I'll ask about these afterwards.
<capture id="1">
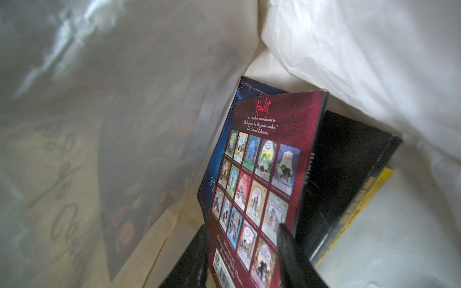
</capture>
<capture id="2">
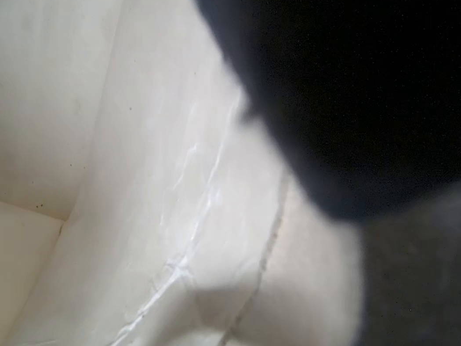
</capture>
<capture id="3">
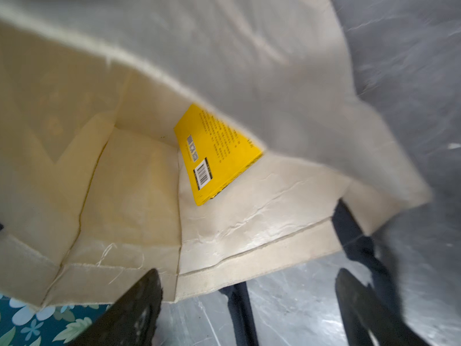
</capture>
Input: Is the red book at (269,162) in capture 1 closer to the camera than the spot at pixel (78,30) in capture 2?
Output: yes
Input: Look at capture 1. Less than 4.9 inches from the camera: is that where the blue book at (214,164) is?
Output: no
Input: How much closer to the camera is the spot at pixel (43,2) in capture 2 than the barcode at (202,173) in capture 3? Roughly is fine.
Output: 3 inches
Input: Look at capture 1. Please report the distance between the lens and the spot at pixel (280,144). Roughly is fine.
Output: ~5 inches
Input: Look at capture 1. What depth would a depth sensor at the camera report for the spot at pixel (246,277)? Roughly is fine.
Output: ~5 inches
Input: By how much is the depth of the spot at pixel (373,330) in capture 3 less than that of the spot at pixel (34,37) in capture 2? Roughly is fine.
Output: 5 inches
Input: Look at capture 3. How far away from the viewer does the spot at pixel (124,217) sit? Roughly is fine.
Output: ~9 inches
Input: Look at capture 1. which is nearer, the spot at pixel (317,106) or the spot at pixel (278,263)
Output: the spot at pixel (278,263)
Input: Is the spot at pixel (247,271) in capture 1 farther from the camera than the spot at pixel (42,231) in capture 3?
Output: no
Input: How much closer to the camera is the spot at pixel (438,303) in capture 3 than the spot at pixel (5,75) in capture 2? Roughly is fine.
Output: 4 inches
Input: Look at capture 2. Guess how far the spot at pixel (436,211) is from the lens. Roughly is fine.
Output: ~3 inches
